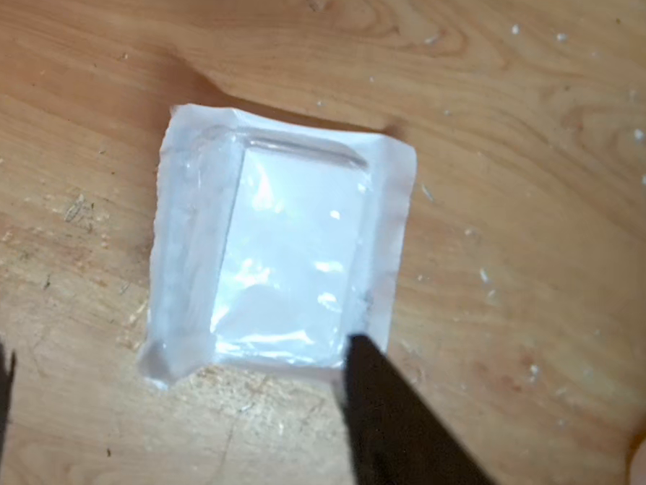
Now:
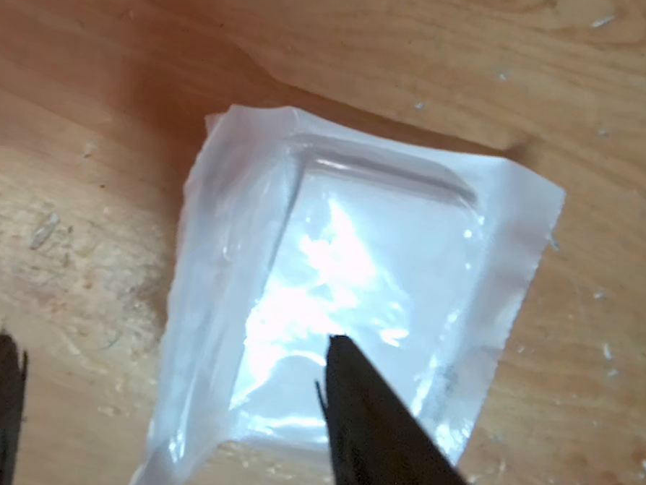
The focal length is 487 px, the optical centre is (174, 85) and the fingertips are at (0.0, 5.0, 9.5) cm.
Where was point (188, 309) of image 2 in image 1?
[170, 241]
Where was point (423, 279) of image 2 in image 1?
[334, 222]
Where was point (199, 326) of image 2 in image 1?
[180, 254]
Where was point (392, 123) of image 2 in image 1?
[302, 116]
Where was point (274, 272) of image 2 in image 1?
[233, 225]
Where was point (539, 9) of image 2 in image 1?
[388, 34]
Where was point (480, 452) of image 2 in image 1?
[404, 365]
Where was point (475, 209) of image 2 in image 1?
[364, 170]
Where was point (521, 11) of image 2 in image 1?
[377, 36]
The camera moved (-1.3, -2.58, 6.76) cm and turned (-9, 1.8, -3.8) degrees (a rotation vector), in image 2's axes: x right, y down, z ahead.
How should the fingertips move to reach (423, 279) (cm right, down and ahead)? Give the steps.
Match in image 1: (334, 222)
Lens distortion: small
With the camera's turn undone = (334, 222) rotated by (9, -1.8, 3.8) degrees = (306, 151)
Shift in y = 151 - 279 = -128 px
Pixels from centre = 151 - 85 = 66 px
Depth = (focal length * move down - pixels from centre * move ahead) / shift = (487 * (-2.58) - 66 * 6.76) / (-128) = (-1256.46 - 446.16) / (-128) = -1702.62 / (-128) = 13.3 cm
Right of the camera: about 6.7 cm
Down from the camera: about 5.0 cm
From the fingertips = (right, down, depth) - fingertips = (6.7, 5.0, 13.3) - (0.0, 5.0, 9.5) = (6.7, 0.0, 3.8) cm
Is that point where the fingertips would close? no
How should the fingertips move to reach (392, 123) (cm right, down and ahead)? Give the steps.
Match in image 1: (302, 116)
Lens distortion: small
With the camera's turn undone = (302, 116) rotated by (9, -1.8, 3.8) degrees = (286, 47)
Shift in x = 286 - 392 = -106 px
Pixels from centre = 286 - 174 = 112 px
Depth = (focal length * move right - pixels from centre * move ahead) / shift = (487 * (-1.3) - 112 * 6.76) / (-106) = (-633.1 - 757.12) / (-106) = -1390.22 / (-106) = 13.1 cm
Right of the camera = (x - centre x) * depth / focal length = (392 - 174) * 13.1 / 487 = 5.9 cm
Down from the camera = (y - centre y) * depth / focal length = (123 - 85) * 13.1 / 487 = 1.0 cm
From the fingertips = (right, down, depth) - fingertips = (5.9, 1.0, 13.1) - (0.0, 5.0, 9.5) = (5.9, -4.0, 3.6) cm
Is that point where the fingertips would close? no
